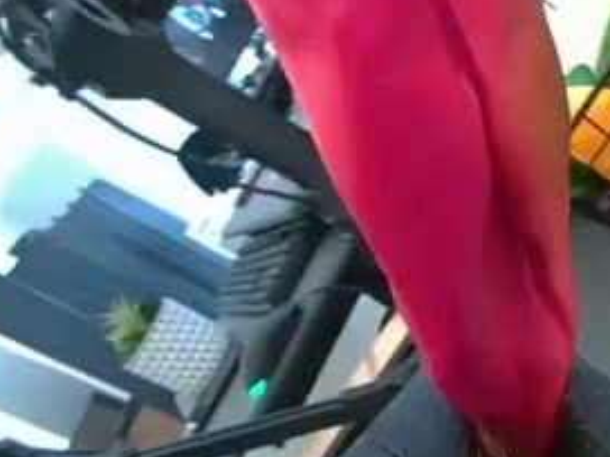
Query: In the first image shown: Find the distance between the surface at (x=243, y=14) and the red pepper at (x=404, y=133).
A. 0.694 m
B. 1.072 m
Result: B
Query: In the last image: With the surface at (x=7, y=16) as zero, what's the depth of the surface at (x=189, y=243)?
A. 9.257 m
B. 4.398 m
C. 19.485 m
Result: B
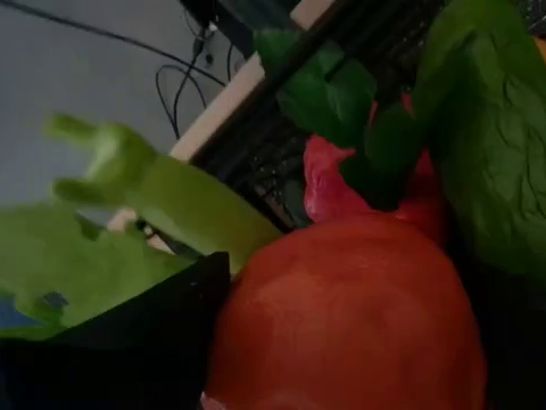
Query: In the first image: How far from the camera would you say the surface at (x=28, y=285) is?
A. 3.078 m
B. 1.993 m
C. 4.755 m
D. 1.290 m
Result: C
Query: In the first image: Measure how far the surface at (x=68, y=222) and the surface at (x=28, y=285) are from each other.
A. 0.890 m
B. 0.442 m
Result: B
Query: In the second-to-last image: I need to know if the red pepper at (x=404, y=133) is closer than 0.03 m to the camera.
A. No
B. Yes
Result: A
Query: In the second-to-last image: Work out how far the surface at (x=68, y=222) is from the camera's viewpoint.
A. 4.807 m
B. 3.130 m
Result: A
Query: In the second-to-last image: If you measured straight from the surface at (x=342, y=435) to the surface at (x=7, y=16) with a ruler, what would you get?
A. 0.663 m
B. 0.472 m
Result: B
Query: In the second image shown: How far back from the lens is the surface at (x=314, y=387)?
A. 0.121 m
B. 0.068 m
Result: B
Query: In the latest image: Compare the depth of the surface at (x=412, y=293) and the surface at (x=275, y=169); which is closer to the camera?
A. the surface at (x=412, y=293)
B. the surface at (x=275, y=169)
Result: A
